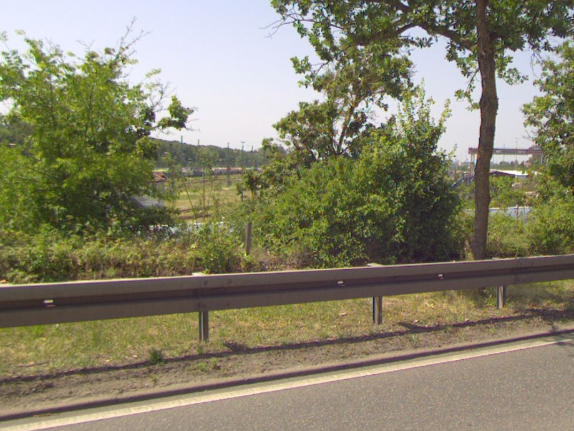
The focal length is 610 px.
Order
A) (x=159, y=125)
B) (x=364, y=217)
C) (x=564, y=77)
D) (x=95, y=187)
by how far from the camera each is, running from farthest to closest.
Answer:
(x=564, y=77)
(x=159, y=125)
(x=95, y=187)
(x=364, y=217)

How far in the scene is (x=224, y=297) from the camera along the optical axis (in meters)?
5.39

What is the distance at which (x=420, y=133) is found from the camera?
38.8 ft

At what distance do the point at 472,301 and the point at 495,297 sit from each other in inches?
11.1

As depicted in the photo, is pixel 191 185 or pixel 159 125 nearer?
pixel 191 185

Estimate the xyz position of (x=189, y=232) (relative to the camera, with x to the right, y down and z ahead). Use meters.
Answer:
(-1.74, 0.29, 11.18)

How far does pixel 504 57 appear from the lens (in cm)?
1020

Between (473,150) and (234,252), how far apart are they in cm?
398

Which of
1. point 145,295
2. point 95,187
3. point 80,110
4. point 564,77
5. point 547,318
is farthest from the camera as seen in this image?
point 564,77

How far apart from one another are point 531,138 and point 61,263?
16468 mm

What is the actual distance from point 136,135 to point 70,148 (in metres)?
2.32

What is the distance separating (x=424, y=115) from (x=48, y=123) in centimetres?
692

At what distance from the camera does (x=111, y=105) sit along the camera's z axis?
1045 cm

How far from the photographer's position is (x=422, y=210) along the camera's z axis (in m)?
11.7

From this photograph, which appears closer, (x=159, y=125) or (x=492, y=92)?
(x=492, y=92)

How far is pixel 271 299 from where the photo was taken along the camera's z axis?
5.67m

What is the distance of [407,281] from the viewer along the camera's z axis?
6416 mm

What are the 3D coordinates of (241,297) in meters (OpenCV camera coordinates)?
(-0.39, 0.69, 5.43)

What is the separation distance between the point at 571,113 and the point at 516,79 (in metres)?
11.0

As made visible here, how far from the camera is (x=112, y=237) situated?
35.8 ft

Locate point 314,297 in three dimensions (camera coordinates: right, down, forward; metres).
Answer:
(0.26, 0.75, 5.90)

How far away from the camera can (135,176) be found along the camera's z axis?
10.5 metres

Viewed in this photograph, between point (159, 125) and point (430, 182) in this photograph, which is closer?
point (430, 182)
